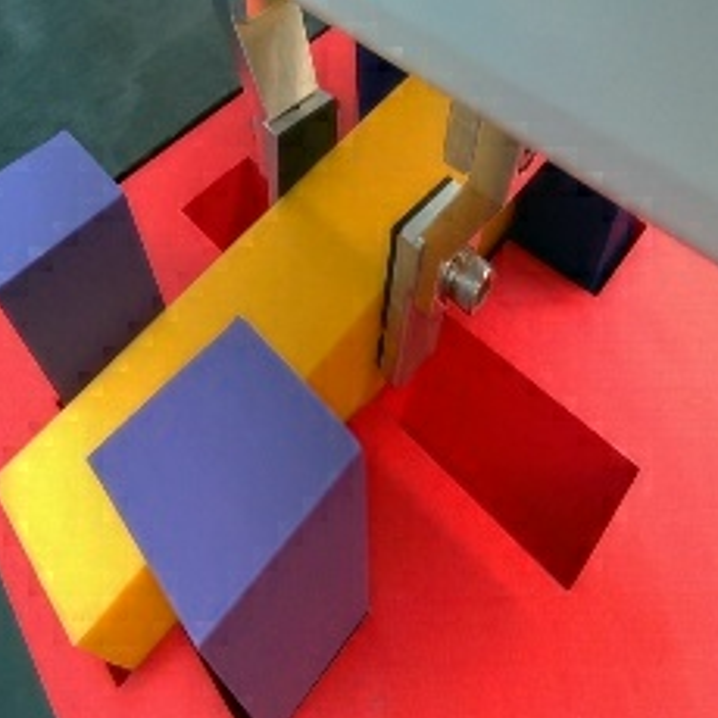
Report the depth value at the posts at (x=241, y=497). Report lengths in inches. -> 2.7 inches
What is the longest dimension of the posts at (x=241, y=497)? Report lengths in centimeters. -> 5.6 centimeters
